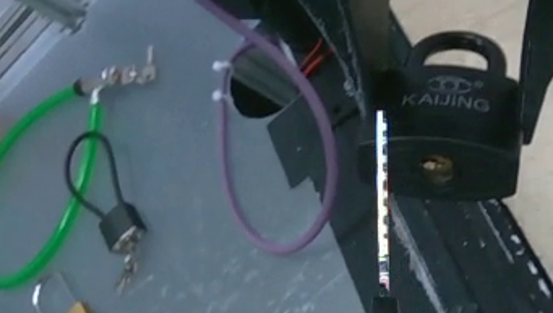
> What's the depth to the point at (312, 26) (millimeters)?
About 532 millimeters
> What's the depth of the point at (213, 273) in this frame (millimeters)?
About 548 millimeters
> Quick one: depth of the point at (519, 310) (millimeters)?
About 376 millimeters
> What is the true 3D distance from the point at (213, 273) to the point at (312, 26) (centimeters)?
About 20.0 centimeters
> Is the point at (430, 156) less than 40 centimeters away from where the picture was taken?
Yes
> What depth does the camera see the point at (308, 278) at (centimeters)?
About 48.2 centimeters
